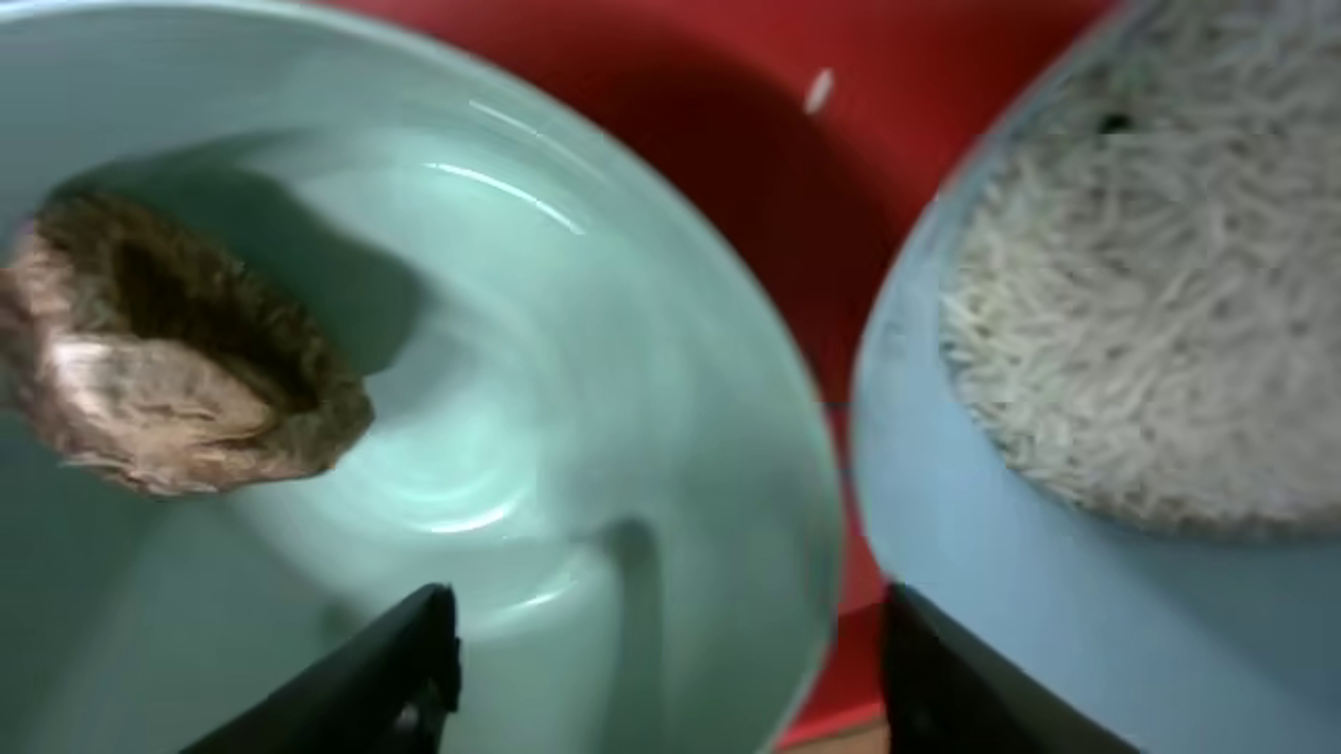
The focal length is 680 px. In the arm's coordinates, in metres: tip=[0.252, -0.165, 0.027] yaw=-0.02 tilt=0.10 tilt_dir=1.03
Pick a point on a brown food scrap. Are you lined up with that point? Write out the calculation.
Brown food scrap: pixel (181, 344)
Going straight down, the gripper lands at: (660, 524)
Error right in the picture: about -0.060 m
Error up in the picture: about 0.039 m
Picture right, in the arm's axes = (cos(yaw), sin(yaw)) = (cos(-0.02), sin(-0.02)) = (1.000, -0.020)
Picture up, in the arm's axes = (-sin(yaw), cos(yaw)) = (0.020, 1.000)
Move = error right * picture right + error up * picture up = -0.060 * (1.000, -0.020) + 0.039 * (0.020, 1.000) = (-0.059, 0.040) m
Target = tip + move = (0.252, -0.165) + (-0.059, 0.040) = (0.193, -0.125) m
Length of the move = sqrt((-0.059)^2 + 0.040^2) = 0.071 m
Lined up (within 0.02 m)? 0.071 >= 0.02, so no
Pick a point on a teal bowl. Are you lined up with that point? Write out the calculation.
Teal bowl: pixel (524, 378)
Going straight down, the gripper lands at: (660, 524)
Error right in the picture: about -0.023 m
Error up in the picture: about 0.024 m
Picture right, in the arm's axes = (cos(yaw), sin(yaw)) = (cos(-0.02), sin(-0.02)) = (1.000, -0.020)
Picture up, in the arm's axes = (-sin(yaw), cos(yaw)) = (0.020, 1.000)
Move = error right * picture right + error up * picture up = -0.023 * (1.000, -0.020) + 0.024 * (0.020, 1.000) = (-0.023, 0.024) m
Target = tip + move = (0.252, -0.165) + (-0.023, 0.024) = (0.229, -0.141) m
Length of the move = sqrt((-0.023)^2 + 0.024^2) = 0.033 m
Lined up (within 0.02 m)? 0.033 >= 0.02, so no
